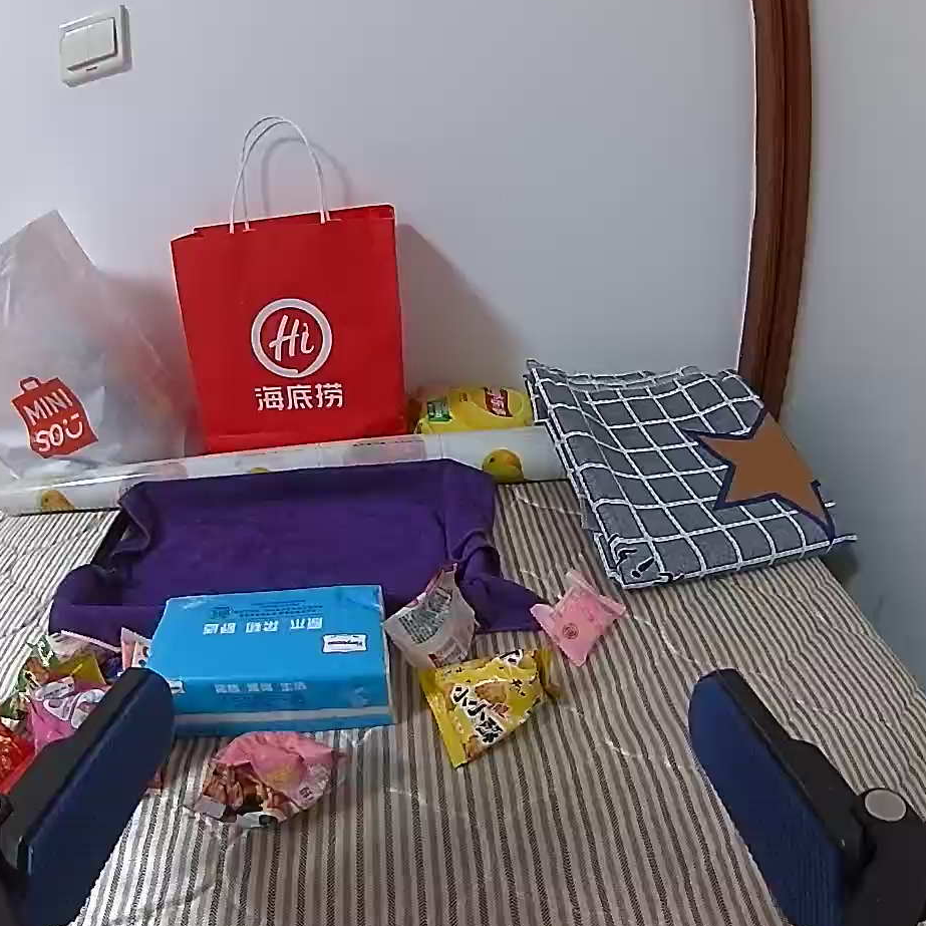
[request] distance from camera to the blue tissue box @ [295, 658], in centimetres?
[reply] around 35.3 cm
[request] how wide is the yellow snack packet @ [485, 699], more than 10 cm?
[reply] no
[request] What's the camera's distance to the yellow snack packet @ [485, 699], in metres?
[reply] around 0.356 m
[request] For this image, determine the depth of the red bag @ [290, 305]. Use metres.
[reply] around 0.583 m
